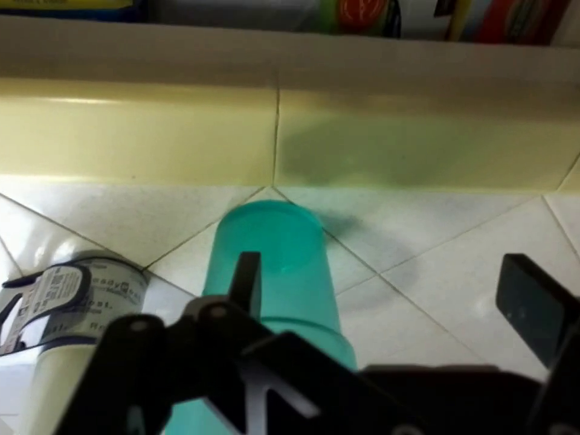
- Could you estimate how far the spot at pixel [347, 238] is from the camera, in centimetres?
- Somewhere near 26.8cm.
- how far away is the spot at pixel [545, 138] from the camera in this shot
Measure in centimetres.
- Depth: 21.4cm.
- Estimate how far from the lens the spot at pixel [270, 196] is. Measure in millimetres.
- Depth: 240mm.
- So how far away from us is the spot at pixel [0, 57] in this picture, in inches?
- Estimated at 7.7in.
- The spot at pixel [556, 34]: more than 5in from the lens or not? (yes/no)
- yes
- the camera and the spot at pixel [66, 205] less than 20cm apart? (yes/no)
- no
